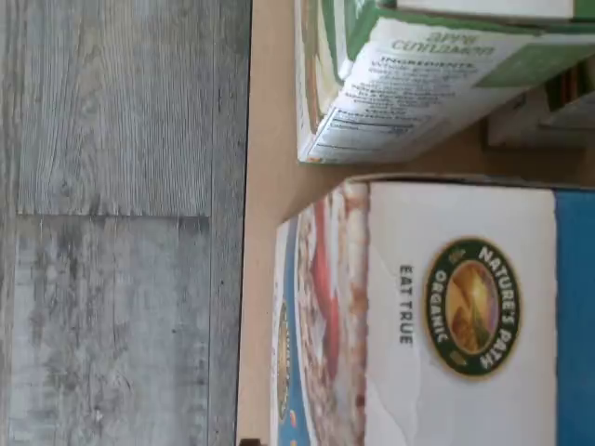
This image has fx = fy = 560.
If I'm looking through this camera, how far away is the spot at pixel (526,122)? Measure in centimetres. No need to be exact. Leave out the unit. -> 28
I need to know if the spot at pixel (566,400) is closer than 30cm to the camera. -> yes
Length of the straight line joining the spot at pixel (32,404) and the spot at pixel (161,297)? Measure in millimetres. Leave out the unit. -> 111
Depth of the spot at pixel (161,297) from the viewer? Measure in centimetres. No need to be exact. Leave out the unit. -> 39
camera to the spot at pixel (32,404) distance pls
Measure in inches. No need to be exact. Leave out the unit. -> 15
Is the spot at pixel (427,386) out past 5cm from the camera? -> yes
